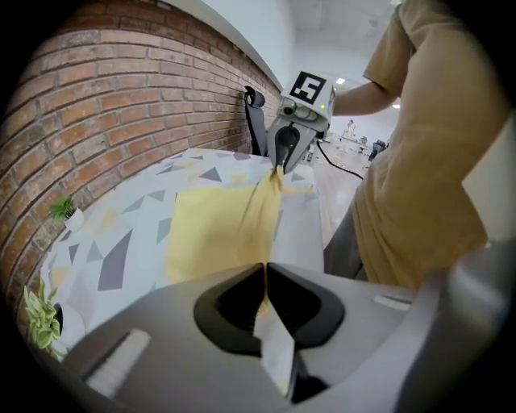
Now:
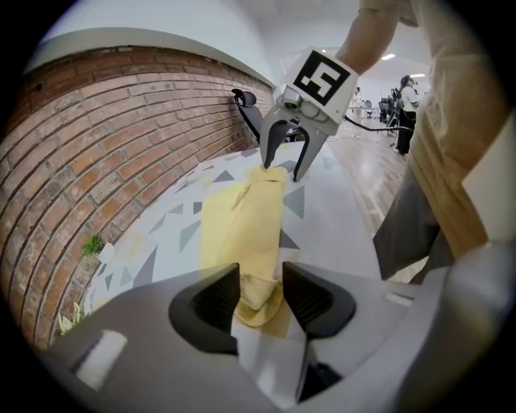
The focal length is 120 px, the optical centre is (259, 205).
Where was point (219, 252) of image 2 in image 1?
[197, 254]
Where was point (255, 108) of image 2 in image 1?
[261, 110]
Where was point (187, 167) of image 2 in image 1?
[176, 149]
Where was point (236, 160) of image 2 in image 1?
[227, 159]
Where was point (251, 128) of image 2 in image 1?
[250, 128]
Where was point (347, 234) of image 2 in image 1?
[304, 262]
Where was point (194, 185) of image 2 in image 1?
[179, 172]
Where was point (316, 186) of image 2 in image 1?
[292, 214]
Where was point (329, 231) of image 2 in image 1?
[291, 257]
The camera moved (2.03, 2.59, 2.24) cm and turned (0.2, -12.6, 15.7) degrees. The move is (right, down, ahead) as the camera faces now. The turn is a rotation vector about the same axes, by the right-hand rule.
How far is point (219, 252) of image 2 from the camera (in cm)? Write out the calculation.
In image 1: (197, 254)
Lens distortion: too large to triangulate
Estimated depth ≈ 14.9 cm
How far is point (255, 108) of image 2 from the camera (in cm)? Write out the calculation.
In image 1: (261, 110)
Lens distortion: too large to triangulate
Estimated depth ≈ 97.9 cm
